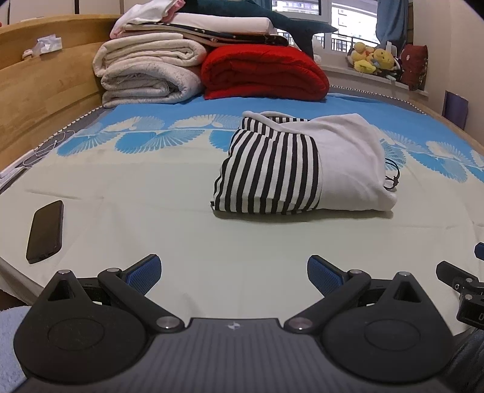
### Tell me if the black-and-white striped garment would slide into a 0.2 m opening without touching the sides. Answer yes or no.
yes

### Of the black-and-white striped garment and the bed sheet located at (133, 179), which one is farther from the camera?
The bed sheet is the more distant one.

